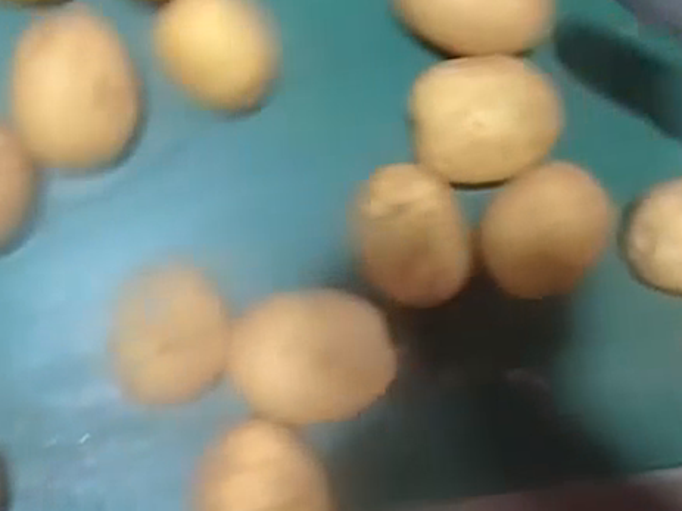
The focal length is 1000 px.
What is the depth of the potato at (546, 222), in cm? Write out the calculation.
Edge pixels: (477, 231), (616, 231)
Physical size ≈ 5.5 cm
Size in pixels = 616 - 477 = 139 px
Depth = focal length * physical size / size in pixels = 1000 * 5.5 / 139 = 39.6 cm
